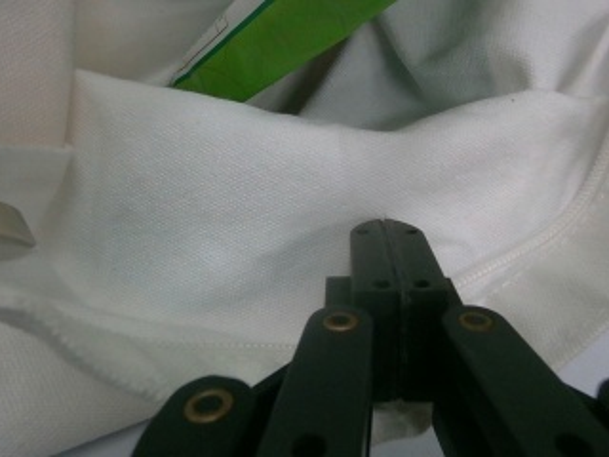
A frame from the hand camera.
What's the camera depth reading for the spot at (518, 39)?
The depth is 9.5 cm.
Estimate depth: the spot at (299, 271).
Close to 9.2 cm.
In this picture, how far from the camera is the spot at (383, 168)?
Its depth is about 8.6 cm.
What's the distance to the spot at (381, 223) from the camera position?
About 9.2 cm.
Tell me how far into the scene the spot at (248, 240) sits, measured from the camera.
About 8.8 cm.
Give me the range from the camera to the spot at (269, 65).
Roughly 10.4 cm from the viewpoint.
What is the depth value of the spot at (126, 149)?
9.1 cm.
